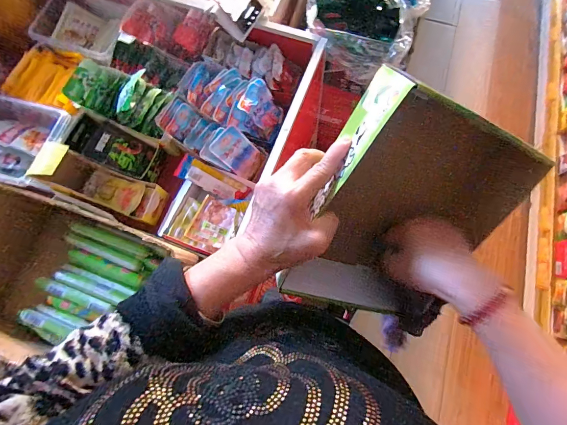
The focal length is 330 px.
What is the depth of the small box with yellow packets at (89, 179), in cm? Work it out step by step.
Opposite edges: (35, 157), (162, 211)
Real size ≈ 26.8 cm
Size in pixels = √((162 - 35)² + (211 - 157)²) = 138 px
Depth = focal length × real size / size in pixels = 330 × 26.8 / 138 = 64.1 cm
